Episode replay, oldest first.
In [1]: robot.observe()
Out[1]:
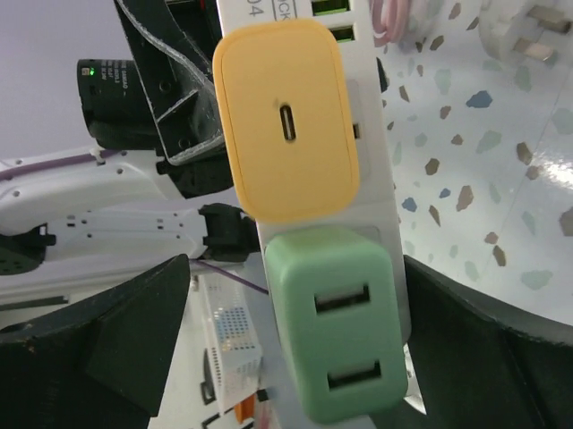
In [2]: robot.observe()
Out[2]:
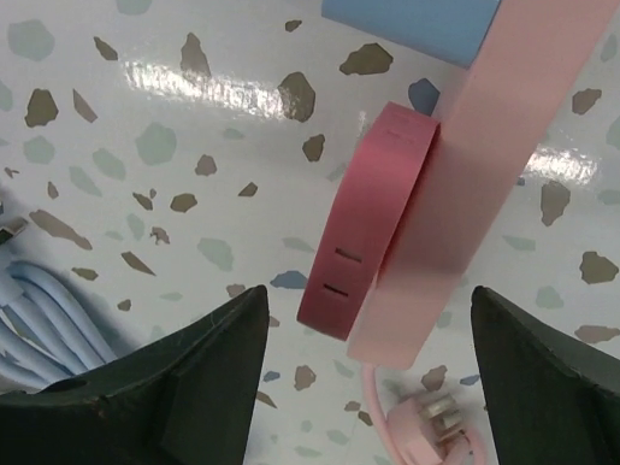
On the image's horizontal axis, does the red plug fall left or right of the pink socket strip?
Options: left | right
left

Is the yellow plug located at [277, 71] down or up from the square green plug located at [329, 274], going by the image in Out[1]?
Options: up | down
up

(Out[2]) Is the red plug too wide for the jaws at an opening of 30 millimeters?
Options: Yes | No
No

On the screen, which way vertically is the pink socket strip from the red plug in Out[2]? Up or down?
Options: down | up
up

